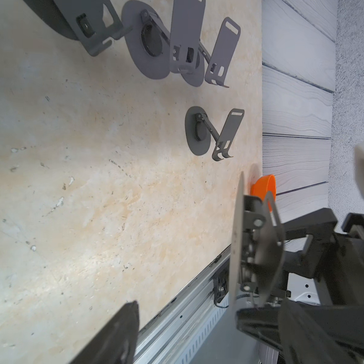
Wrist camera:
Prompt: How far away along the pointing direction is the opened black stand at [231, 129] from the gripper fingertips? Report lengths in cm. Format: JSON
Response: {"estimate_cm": 30}

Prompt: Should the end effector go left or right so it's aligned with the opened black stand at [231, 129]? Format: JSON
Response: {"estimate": "right"}

